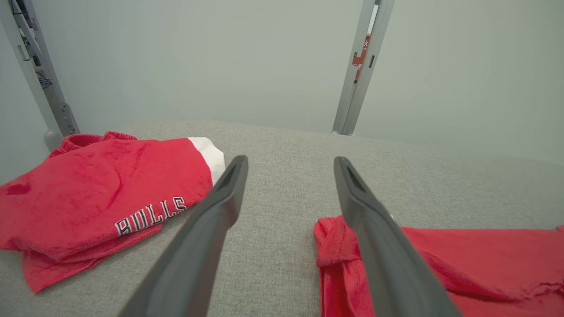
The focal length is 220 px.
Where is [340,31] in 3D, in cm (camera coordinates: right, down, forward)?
(16.7, -33.5, 59.4)

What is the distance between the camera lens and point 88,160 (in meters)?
0.238

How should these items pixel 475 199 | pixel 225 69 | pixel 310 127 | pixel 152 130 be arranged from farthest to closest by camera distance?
pixel 310 127
pixel 225 69
pixel 152 130
pixel 475 199

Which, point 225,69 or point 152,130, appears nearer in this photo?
point 152,130

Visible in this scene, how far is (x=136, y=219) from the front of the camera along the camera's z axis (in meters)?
0.185

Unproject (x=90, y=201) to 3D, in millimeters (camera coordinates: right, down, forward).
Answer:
(-183, 48, 200)

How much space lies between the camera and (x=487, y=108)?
0.687 m

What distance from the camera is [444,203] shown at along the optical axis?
277mm

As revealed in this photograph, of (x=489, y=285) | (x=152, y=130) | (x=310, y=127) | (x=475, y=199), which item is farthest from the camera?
(x=310, y=127)

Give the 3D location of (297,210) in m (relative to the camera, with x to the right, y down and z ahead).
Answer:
(0.019, 0.067, 0.244)

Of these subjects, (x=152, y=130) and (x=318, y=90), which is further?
(x=318, y=90)

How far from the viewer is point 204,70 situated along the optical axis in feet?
2.175

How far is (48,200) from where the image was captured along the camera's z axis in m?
0.178

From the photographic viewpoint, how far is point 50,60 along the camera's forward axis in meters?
0.658

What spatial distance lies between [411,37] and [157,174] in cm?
70.8

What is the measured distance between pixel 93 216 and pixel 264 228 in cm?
15.6

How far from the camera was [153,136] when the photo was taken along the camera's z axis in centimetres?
36.7

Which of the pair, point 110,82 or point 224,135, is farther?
point 110,82

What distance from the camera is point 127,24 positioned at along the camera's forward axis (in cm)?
60.1

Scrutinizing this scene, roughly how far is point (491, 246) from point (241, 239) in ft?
0.865

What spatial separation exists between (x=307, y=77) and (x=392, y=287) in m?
0.666

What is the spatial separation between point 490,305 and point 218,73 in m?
0.726

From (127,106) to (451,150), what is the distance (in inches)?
37.63
